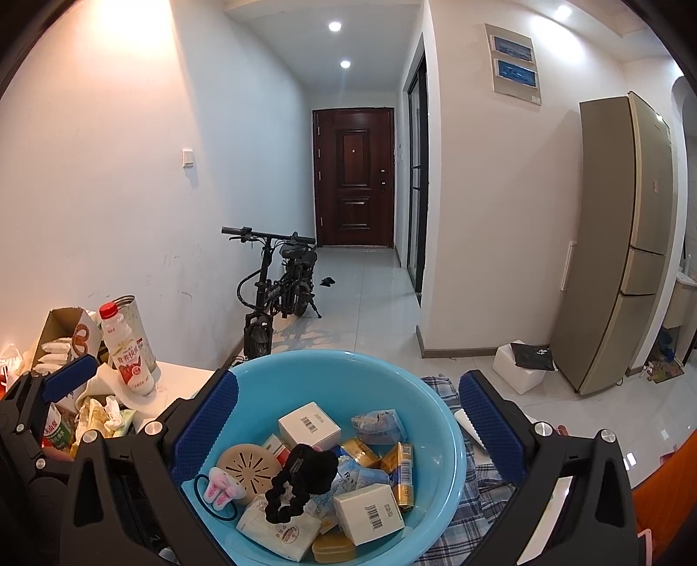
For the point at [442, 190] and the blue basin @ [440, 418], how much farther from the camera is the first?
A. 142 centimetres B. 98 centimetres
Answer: B.
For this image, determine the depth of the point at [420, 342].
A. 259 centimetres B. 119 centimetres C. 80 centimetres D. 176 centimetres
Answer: D.
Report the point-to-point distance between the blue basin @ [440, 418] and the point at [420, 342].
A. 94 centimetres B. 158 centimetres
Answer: B.
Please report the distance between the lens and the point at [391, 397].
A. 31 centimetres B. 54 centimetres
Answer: A.
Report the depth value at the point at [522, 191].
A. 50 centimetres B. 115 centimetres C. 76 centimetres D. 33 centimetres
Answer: B.
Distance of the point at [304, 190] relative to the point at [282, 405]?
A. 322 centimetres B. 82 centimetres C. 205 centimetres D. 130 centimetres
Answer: A.
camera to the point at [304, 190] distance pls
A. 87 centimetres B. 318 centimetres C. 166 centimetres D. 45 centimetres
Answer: B.
